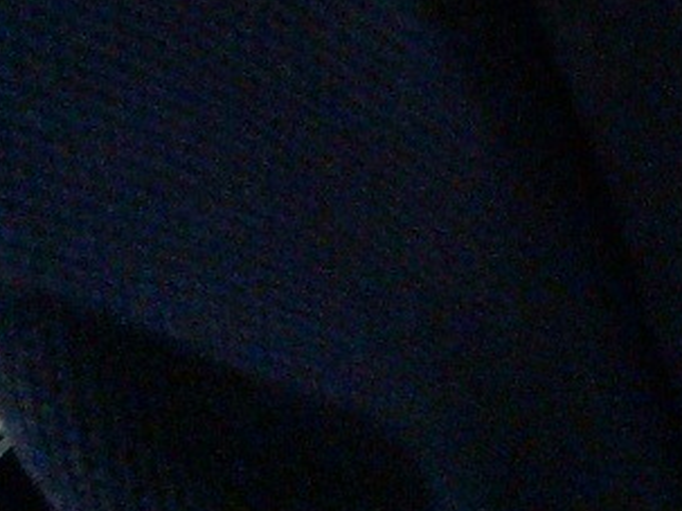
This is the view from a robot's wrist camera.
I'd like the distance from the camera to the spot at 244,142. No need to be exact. 0.07 metres
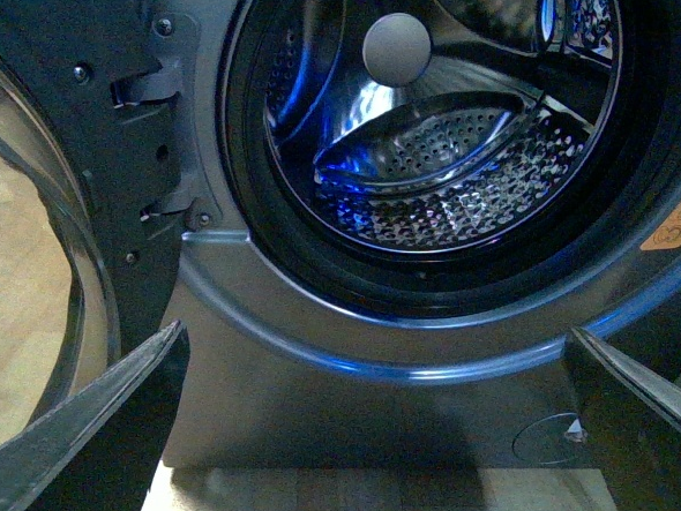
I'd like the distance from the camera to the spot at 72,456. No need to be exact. 0.06 metres
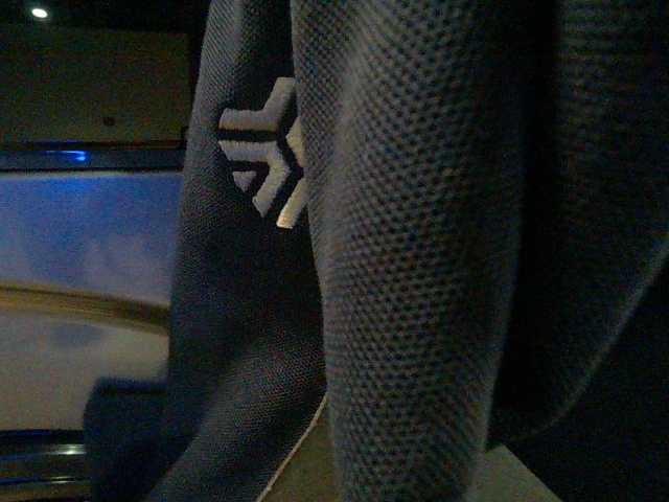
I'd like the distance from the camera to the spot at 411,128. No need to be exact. 0.05 metres
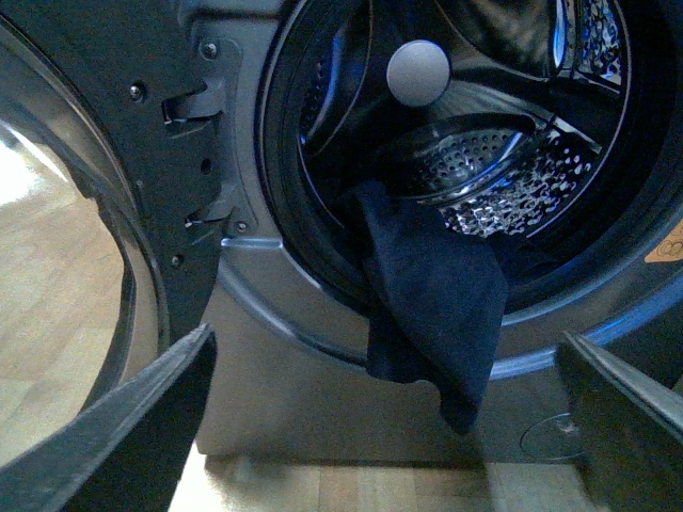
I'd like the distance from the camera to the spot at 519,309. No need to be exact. 0.48 metres
